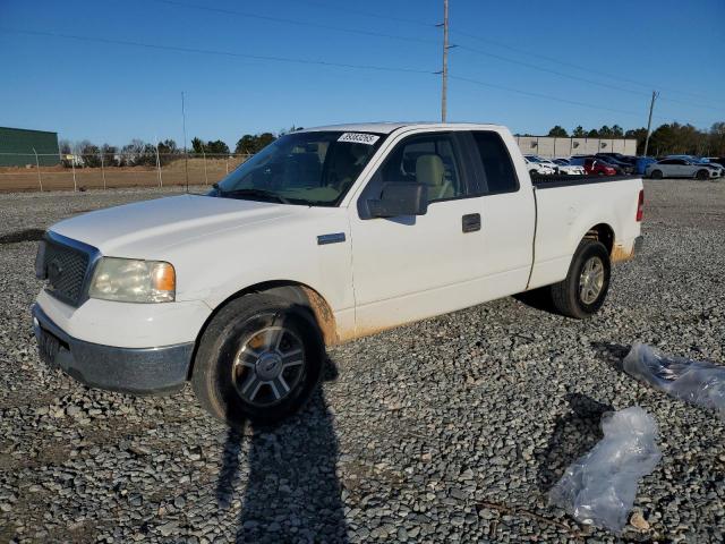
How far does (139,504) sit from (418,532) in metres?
1.37

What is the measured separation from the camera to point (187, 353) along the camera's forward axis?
122 inches

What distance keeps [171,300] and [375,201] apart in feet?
4.89

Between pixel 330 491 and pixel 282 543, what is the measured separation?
0.45m

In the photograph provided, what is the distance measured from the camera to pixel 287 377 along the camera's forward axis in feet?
11.7

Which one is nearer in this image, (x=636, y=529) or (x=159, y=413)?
(x=636, y=529)

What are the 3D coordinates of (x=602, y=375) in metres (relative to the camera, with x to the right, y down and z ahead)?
(1.85, 0.80, 4.35)

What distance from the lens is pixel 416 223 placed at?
13.2ft

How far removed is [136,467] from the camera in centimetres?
311

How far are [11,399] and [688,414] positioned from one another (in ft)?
15.0

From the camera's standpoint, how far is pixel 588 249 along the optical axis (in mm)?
5520

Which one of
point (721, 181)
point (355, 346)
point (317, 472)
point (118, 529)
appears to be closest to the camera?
point (118, 529)

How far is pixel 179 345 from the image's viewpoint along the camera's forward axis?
305 cm

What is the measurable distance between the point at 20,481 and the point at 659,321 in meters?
5.59

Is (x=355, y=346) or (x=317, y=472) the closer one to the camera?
(x=317, y=472)

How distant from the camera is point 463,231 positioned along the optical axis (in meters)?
4.33

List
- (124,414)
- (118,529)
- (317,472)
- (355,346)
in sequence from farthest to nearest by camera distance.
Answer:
1. (355,346)
2. (124,414)
3. (317,472)
4. (118,529)

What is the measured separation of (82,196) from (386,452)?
2225 cm

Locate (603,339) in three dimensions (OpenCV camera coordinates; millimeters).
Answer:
(2212, 619, 5168)

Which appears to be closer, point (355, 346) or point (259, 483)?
point (259, 483)

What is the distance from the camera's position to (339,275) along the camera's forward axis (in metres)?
3.67

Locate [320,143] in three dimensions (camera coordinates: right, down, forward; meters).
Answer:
(-0.33, -1.01, 4.40)

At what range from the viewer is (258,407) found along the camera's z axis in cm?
342
